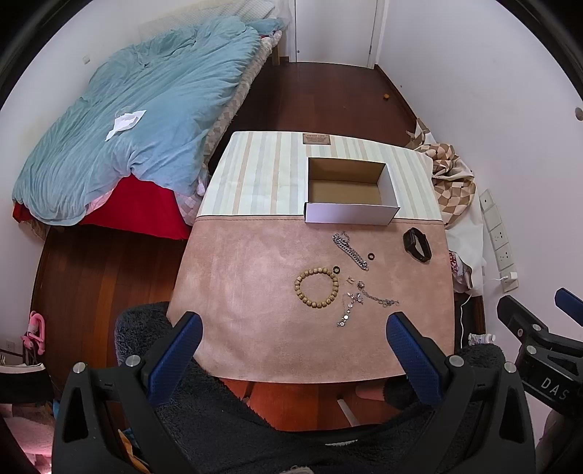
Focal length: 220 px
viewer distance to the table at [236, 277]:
40.4 cm
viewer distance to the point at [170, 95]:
45.1 cm
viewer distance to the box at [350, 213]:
41.2 cm
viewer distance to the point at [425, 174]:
51.4 cm
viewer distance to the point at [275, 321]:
37.1 cm
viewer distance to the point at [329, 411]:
64.3 cm
